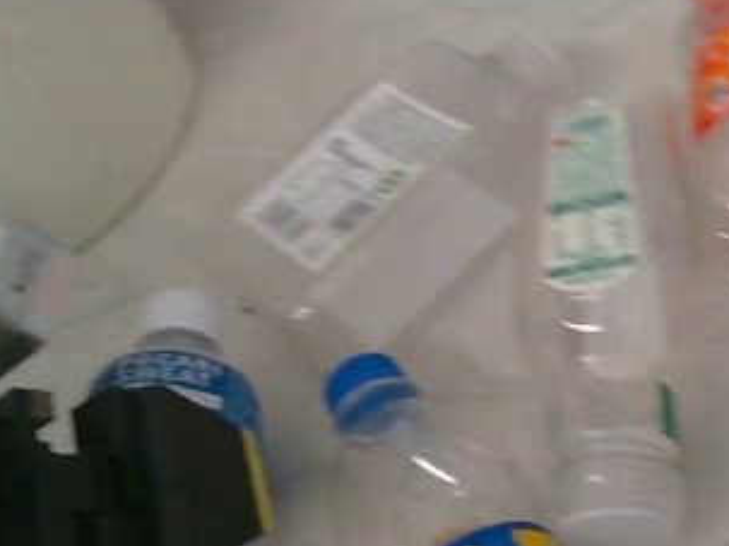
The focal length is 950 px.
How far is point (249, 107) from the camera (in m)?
0.52
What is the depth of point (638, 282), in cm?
29.6
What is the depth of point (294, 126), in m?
0.49
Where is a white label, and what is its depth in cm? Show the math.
Pixel: (386, 140)
Edge pixels: (276, 244), (425, 107)
Apparent size = √((425 - 276)² + (244 - 107)²) = 202 px
True size ≈ 8.2 cm
Distance from the camera = focal length × true size / apparent size = 950 × 8.2 / 202 = 38.6 cm
